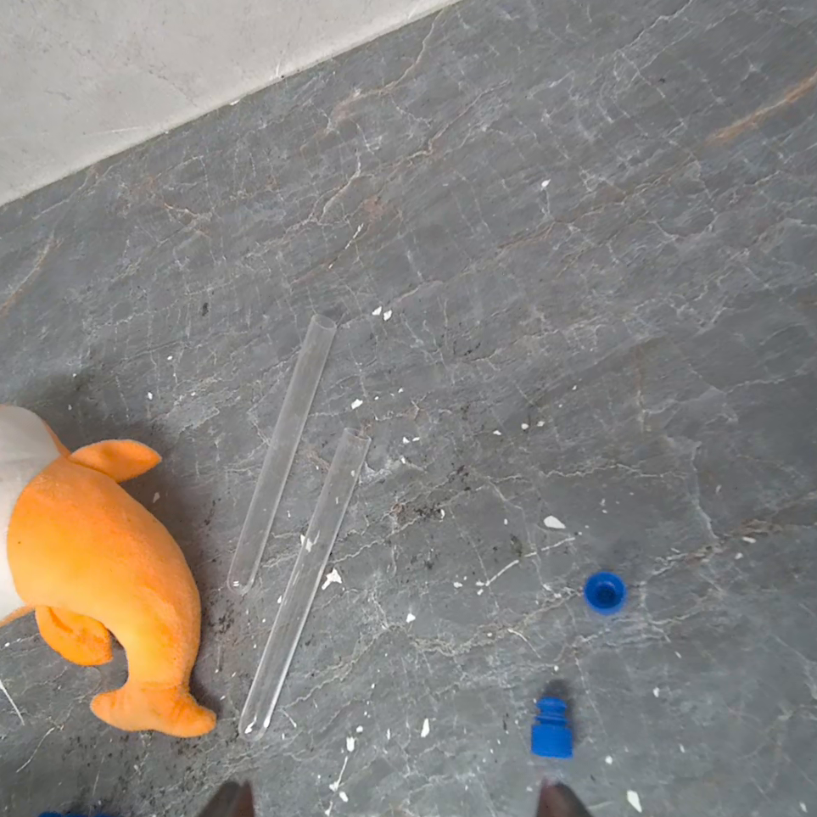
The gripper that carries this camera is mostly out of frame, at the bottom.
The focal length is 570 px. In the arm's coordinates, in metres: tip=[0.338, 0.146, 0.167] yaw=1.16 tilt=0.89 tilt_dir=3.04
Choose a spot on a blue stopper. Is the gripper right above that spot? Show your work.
Blue stopper: at (551, 730)
Where the gripper would land: (535, 759)
Gap right in the picture ~ 0.007 m
Gap up in the picture ~ 0.009 m
Picture right, in the arm's axes = (cos(yaw), sin(yaw)) = (cos(1.16), sin(1.16)) = (0.399, 0.917)
Picture up, in the arm's axes = (-sin(yaw), cos(yaw)) = (-0.917, 0.399)
Move = gap right * picture right + gap up * picture up = 0.007 * (0.399, 0.917) + 0.009 * (-0.917, 0.399) = (-0.005, 0.010) m
Target = tip + move = (0.338, 0.146) + (-0.005, 0.010) = (0.333, 0.156) m
Length of the move = sqrt((-0.005)**2 + 0.010**2) = 0.011 m
Lined up (within 0.02 m)? 0.011 < 0.02, so yes
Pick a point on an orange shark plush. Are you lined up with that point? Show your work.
Orange shark plush: at (2, 526)
Where the gripper would land: (535, 759)
Gap right in the picture ~ -0.238 m
Gap up in the picture ~ 0.093 m
Picture right, in the arm's axes = (cos(yaw), sin(yaw)) = (cos(1.16), sin(1.16)) = (0.399, 0.917)
Picture up, in the arm's axes = (-sin(yaw), cos(yaw)) = (-0.917, 0.399)
Move = gap right * picture right + gap up * picture up = -0.238 * (0.399, 0.917) + 0.093 * (-0.917, 0.399) = (-0.180, -0.181) m
Target = tip + move = (0.338, 0.146) + (-0.180, -0.181) = (0.158, -0.035) m
Length of the move = sqrt((-0.180)**2 + (-0.181)**2) = 0.255 m
Lined up (within 0.02 m)? 0.255 >= 0.02, so no
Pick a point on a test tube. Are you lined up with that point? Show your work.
Test tube: at (353, 444)
Where the gripper would land: (535, 759)
Gap right in the picture ~ -0.086 m
Gap up in the picture ~ 0.139 m
Picture right, in the arm's axes = (cos(yaw), sin(yaw)) = (cos(1.16), sin(1.16)) = (0.399, 0.917)
Picture up, in the arm's axes = (-sin(yaw), cos(yaw)) = (-0.917, 0.399)
Move = gap right * picture right + gap up * picture up = -0.086 * (0.399, 0.917) + 0.139 * (-0.917, 0.399) = (-0.162, -0.023) m
Target = tip + move = (0.338, 0.146) + (-0.162, -0.023) = (0.176, 0.123) m
Length of the move = sqrt((-0.162)**2 + (-0.023)**2) = 0.164 m
Lined up (within 0.02 m)? 0.164 >= 0.02, so no
